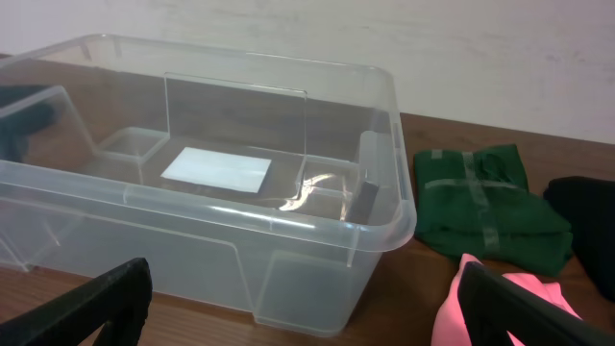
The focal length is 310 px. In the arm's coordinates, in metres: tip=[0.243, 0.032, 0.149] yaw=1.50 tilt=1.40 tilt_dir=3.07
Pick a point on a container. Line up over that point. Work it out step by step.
Container: at (261, 234)
Going straight down, the gripper lands: below the image
Offset right in the image ~ -0.023 m
Offset up in the image ~ 0.068 m
Image right, in the arm's axes = (cos(yaw), sin(yaw)) = (cos(1.50), sin(1.50)) = (0.071, 0.997)
Image up, in the arm's axes = (-sin(yaw), cos(yaw)) = (-0.997, 0.071)
Move = offset right * image right + offset up * image up = -0.023 * (0.071, 0.997) + 0.068 * (-0.997, 0.071) = (-0.069, -0.018) m
New position = tip + move = (0.243, 0.032) + (-0.069, -0.018) = (0.174, 0.014) m
Distance to move = sqrt((-0.069)**2 + (-0.018)**2) = 0.071 m
Lined up already (within 0.02 m)? 0.071 >= 0.02, so no
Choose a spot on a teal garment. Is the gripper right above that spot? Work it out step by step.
Teal garment: at (485, 219)
Going straight down, the gripper lands: below the image
Offset right in the image ~ 0.185 m
Offset up in the image ~ 0.174 m
Image right, in the arm's axes = (cos(yaw), sin(yaw)) = (cos(1.50), sin(1.50)) = (0.071, 0.997)
Image up, in the arm's axes = (-sin(yaw), cos(yaw)) = (-0.997, 0.071)
Move = offset right * image right + offset up * image up = 0.185 * (0.071, 0.997) + 0.174 * (-0.997, 0.071) = (-0.160, 0.197) m
New position = tip + move = (0.243, 0.032) + (-0.160, 0.197) = (0.083, 0.229) m
Distance to move = sqrt((-0.160)**2 + 0.197**2) = 0.254 m
Lined up (within 0.02 m)? 0.254 >= 0.02, so no
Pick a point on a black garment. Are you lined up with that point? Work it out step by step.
Black garment: at (579, 196)
Going straight down, the gripper lands: below the image
Offset right in the image ~ 0.331 m
Offset up in the image ~ 0.232 m
Image right, in the arm's axes = (cos(yaw), sin(yaw)) = (cos(1.50), sin(1.50)) = (0.071, 0.997)
Image up, in the arm's axes = (-sin(yaw), cos(yaw)) = (-0.997, 0.071)
Move = offset right * image right + offset up * image up = 0.331 * (0.071, 0.997) + 0.232 * (-0.997, 0.071) = (-0.208, 0.346) m
New position = tip + move = (0.243, 0.032) + (-0.208, 0.346) = (0.035, 0.378) m
Distance to move = sqrt((-0.208)**2 + 0.346**2) = 0.404 m
Lined up (within 0.02 m)? 0.404 >= 0.02, so no
